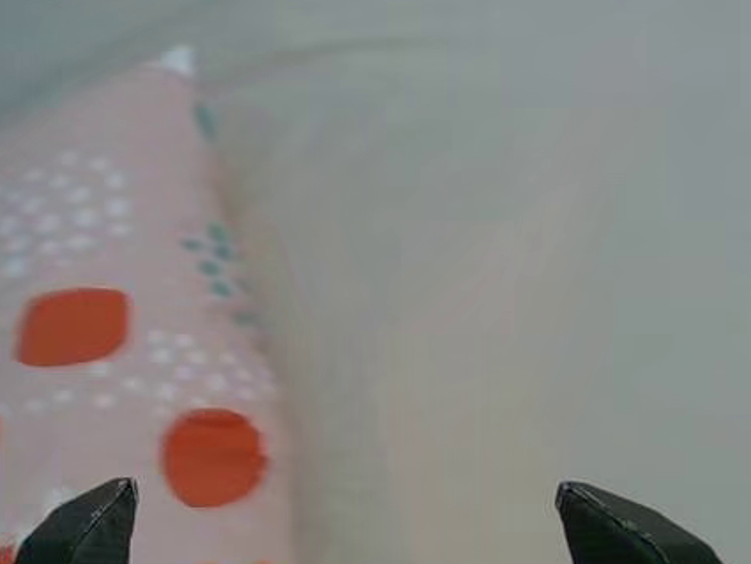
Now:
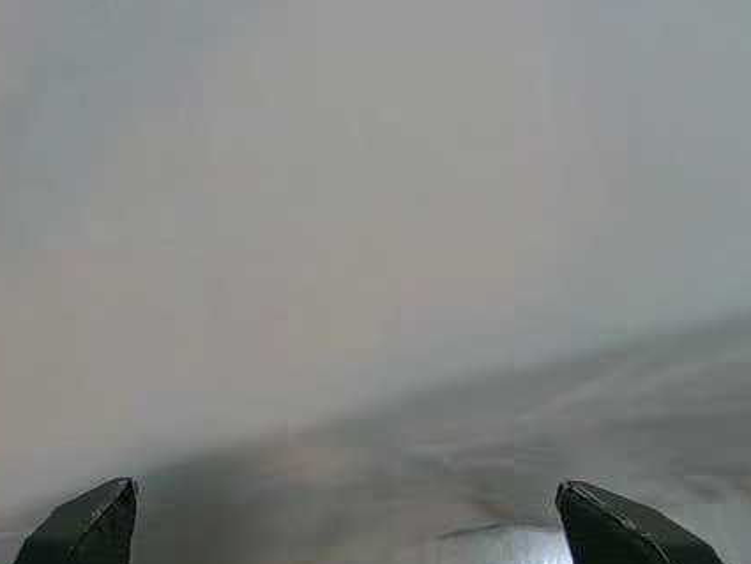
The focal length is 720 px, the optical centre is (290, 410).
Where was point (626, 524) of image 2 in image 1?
on the gripper
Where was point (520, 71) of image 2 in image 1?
out of view
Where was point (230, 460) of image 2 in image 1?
out of view
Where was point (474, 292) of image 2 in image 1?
out of view
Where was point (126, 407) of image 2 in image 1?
out of view
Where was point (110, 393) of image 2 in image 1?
out of view
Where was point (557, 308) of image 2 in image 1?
out of view
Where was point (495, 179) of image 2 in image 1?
out of view
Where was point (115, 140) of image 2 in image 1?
out of view
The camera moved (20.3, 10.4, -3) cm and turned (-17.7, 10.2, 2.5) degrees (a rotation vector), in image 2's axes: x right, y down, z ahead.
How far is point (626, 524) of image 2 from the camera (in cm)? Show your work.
Same point in image 1: it moves with the camera, so can't triangulate
Estimated depth ≈ 9.4 cm
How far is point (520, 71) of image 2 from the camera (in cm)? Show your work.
Same point in image 1: out of view, so can't triangulate
Estimated depth ≈ 32.6 cm
